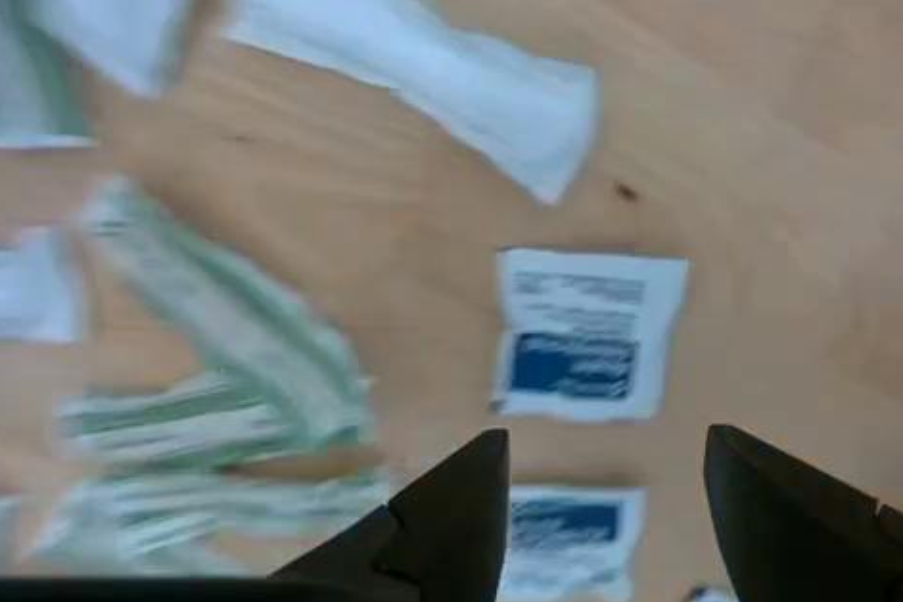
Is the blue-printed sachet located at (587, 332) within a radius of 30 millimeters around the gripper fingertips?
No.
